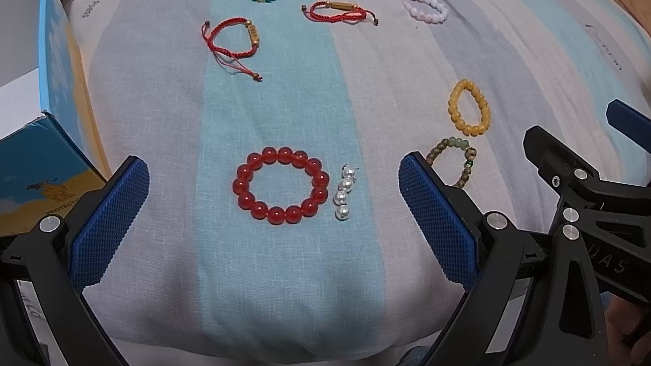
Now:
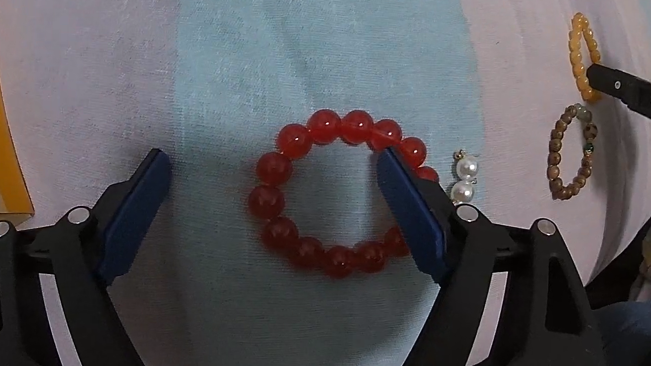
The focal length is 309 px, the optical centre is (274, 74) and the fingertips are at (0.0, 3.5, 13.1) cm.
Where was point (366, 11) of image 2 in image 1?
[292, 102]
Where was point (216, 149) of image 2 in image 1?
[218, 162]
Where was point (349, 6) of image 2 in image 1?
[283, 101]
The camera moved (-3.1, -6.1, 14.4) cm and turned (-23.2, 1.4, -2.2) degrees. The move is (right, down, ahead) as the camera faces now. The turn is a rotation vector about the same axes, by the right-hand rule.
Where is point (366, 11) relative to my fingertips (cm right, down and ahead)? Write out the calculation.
In image 1: (292, 102)
Lens distortion: small
Corrected for the turn = (292, 102) rotated by (23.2, -1.4, 2.2) degrees = (286, -26)
Disparity in x = 286 - 366 = -80 px
Pixels from centre = 286 - 274 = 12 px
Depth = (focal length * move right - pixels from centre * move ahead) / disparity = (309 * (-3.1) - 12 * 14.4) / (-80) = (-957.9 - 172.8) / (-80) = -1130.7 / (-80) = 14.1 cm
Right of the camera ~ 4.4 cm
Down from the camera ~ -3.0 cm
From the fingertips = (right, down, depth) - fingertips = (4.4, -3.0, 14.1) - (0.0, 3.5, 13.1) = (4.4, -6.5, 1.0) cm
Between the fingers? no
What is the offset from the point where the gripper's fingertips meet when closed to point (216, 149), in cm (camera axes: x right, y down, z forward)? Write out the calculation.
In image 1: (218, 162)
Lens distortion: small
Corrected for the turn = (218, 162) rotated by (23.2, -1.4, 2.2) degrees = (211, 32)
Disparity in y = 32 - 149 = -117 px
Pixels from centre = 32 - 74 = -42 px
Depth = (focal length * move down - pixels from centre * move ahead) / disparity = (309 * (-6.1) - (-42) * 14.4) / (-117) = (-1884.9 - (-604.8)) / (-117) = -1280.1 / (-117) = 10.9 cm
Right of the camera = (x - centre x) * depth / focal length = (216 - 274) * 10.9 / 309 = -2.0 cm
Down from the camera = (y - centre y) * depth / focal length = (149 - 74) * 10.9 / 309 = 2.6 cm
From the fingertips = (right, down, depth) - fingertips = (-2.0, 2.6, 10.9) - (0.0, 3.5, 13.1) = (-2.0, -0.9, -2.2) cm
Between the fingers? maybe
